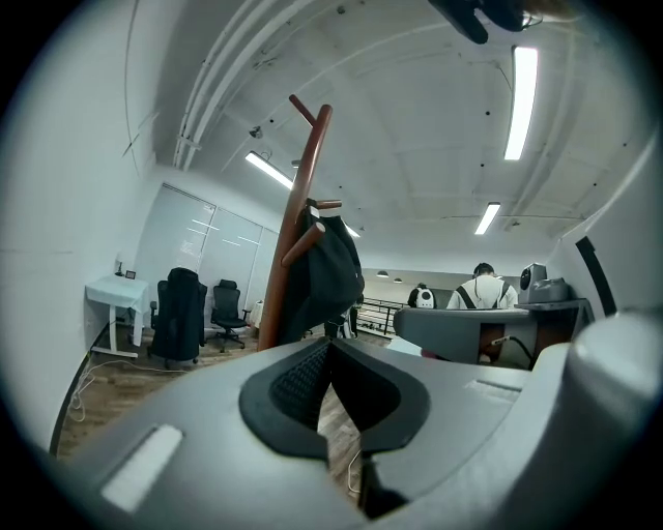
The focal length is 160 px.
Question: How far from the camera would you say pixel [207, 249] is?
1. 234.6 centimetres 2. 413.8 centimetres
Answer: 1.

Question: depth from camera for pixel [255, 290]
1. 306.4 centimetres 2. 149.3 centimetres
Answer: 1.

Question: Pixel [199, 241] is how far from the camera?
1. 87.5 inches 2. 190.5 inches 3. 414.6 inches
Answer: 1.

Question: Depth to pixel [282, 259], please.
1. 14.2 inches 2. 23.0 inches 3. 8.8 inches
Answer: 3.

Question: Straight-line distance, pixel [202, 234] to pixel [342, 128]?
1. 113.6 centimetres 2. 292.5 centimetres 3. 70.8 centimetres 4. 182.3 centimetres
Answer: 2.

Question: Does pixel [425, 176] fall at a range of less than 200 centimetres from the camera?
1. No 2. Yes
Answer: 1.

